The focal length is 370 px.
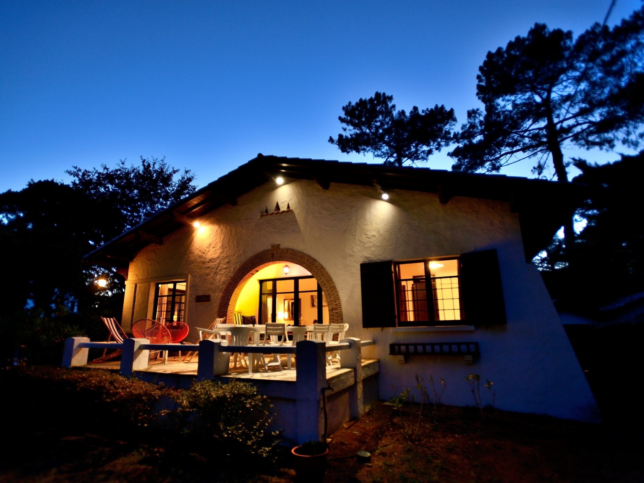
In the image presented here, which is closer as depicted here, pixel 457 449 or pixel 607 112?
pixel 457 449

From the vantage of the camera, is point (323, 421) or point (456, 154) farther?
point (456, 154)

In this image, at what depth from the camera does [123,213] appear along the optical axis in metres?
19.9

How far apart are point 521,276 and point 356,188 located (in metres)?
3.70

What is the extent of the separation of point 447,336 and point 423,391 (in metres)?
1.08

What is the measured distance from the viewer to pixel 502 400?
6266 millimetres

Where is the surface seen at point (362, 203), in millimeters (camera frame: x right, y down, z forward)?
(889, -850, 8096)

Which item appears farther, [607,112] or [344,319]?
[607,112]

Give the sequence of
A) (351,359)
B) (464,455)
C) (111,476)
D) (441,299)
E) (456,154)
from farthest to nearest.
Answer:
(456,154), (441,299), (351,359), (464,455), (111,476)

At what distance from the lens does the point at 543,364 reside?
20.1ft

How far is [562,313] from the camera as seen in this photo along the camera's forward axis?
15.8 metres

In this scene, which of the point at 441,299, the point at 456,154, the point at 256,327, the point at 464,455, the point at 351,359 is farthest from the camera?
the point at 456,154

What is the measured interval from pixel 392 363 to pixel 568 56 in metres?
11.6

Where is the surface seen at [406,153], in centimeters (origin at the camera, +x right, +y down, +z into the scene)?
(374, -391, 1637)

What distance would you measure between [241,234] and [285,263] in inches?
67.2

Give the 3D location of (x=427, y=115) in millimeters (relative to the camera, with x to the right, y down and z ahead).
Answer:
(4518, -5442, 15915)

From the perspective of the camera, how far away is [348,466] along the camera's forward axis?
4.13m

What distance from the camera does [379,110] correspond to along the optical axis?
54.7 ft

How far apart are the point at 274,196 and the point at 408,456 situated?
6.48 meters

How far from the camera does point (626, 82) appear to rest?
26.1ft

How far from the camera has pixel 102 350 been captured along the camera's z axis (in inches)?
409

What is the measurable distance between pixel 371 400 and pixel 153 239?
7.08 meters

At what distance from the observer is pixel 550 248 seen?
42.3ft
